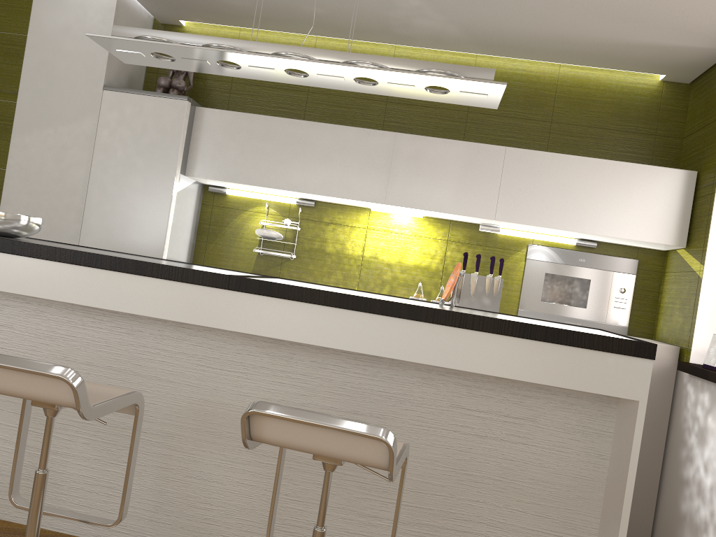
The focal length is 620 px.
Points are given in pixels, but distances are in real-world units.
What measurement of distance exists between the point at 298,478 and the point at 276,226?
1953mm

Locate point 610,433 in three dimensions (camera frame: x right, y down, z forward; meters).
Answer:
(0.92, 0.60, 2.25)

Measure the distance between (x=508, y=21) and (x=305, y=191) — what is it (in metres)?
1.46

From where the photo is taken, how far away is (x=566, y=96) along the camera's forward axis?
3.87m

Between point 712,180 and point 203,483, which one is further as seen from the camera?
point 712,180

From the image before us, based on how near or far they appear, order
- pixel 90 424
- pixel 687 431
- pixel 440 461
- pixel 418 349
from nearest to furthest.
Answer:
pixel 418 349, pixel 440 461, pixel 90 424, pixel 687 431

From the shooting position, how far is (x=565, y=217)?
3.53 metres

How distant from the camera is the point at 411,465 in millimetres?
2332

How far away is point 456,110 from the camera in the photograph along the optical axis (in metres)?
3.94

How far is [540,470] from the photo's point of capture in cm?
228

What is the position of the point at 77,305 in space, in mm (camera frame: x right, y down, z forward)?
(-1130, 148, 2496)

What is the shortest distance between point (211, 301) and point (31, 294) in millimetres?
693

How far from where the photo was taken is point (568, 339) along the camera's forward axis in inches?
81.7

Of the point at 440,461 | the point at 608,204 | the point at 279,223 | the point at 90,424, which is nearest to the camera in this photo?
the point at 440,461

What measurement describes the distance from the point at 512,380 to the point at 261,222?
2193 millimetres

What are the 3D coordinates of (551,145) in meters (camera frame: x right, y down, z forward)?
(1.21, -0.77, 3.87)

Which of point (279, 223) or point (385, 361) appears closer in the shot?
point (385, 361)

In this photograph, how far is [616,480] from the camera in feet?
7.06

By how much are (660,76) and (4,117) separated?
4.02 m

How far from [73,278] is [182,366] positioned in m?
0.52

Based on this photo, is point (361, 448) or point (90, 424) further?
point (90, 424)

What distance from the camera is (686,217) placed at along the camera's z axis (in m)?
3.46

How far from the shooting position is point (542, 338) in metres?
2.08
